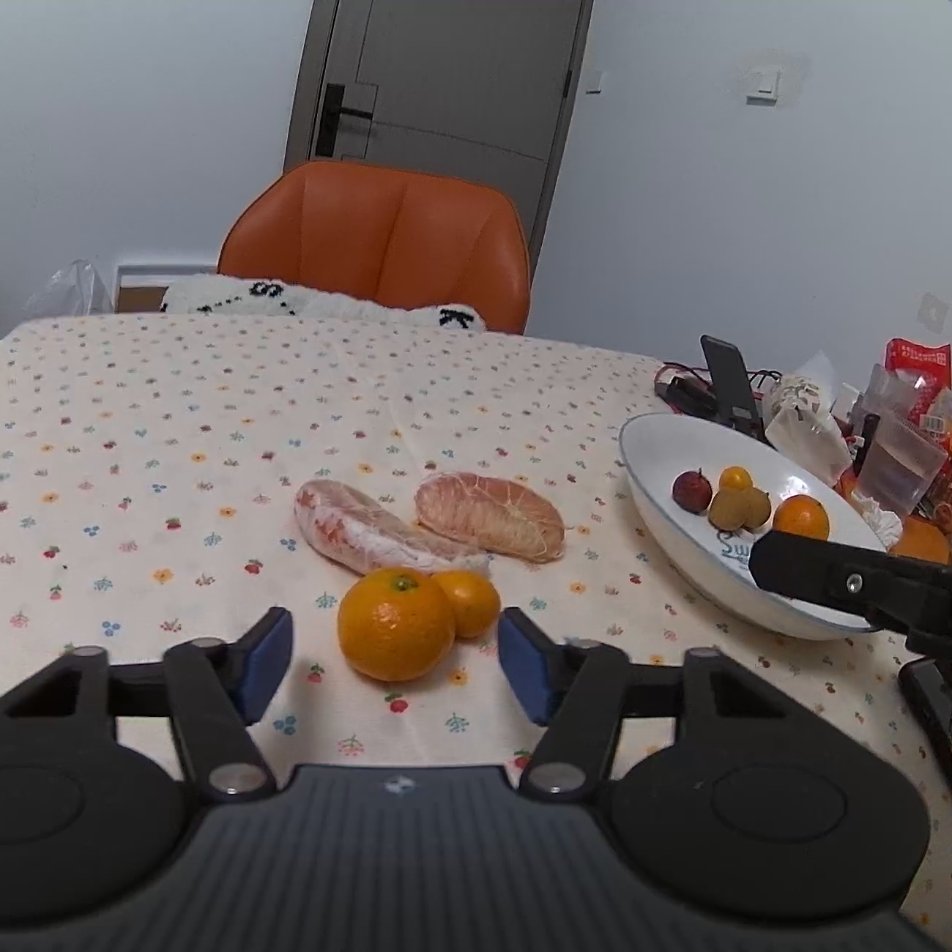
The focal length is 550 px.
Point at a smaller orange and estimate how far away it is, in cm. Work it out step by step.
Position in the image: (468, 603)
Opposite edges: (457, 569), (485, 632)
Span in the image = sqrt((485 - 457)**2 + (632 - 569)**2) = 69 px
Physical span ~ 2.5 cm
Distance = focal length * physical span / span in the image = 550 * 2.5 / 69 = 19.9 cm
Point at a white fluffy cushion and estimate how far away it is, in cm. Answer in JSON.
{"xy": [316, 301], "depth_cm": 72.8}
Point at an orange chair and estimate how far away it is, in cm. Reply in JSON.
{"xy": [378, 239], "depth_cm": 79.2}
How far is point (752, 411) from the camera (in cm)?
43.8
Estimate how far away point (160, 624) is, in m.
0.177
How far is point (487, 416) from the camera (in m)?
0.365
